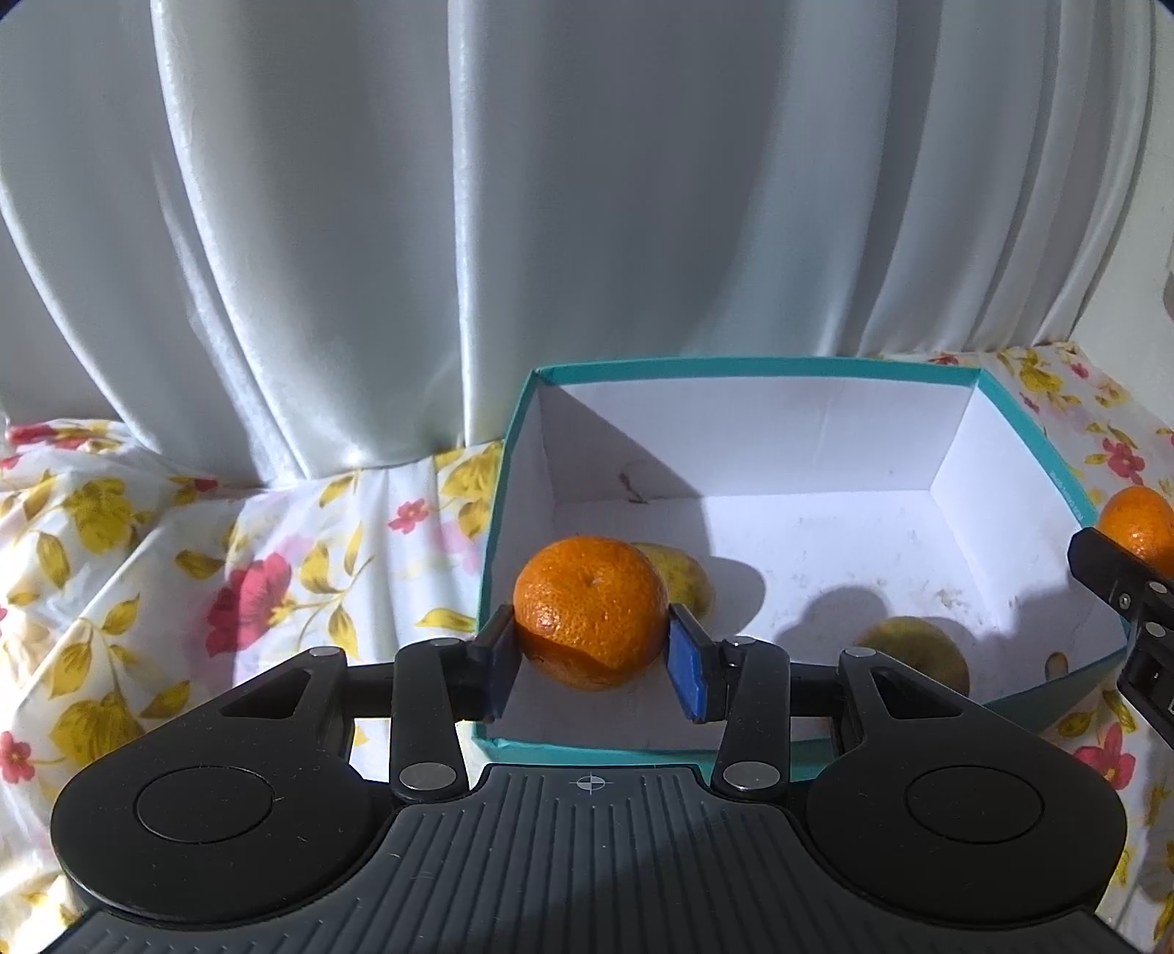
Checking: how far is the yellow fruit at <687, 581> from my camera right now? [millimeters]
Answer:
Around 250 mm
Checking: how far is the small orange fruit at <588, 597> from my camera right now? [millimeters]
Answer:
Around 124 mm
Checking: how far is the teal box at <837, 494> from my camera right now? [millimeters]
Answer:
Around 344 mm
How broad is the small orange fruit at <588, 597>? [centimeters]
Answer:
Around 3.6 cm
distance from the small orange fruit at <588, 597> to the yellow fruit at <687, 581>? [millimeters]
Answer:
Around 136 mm
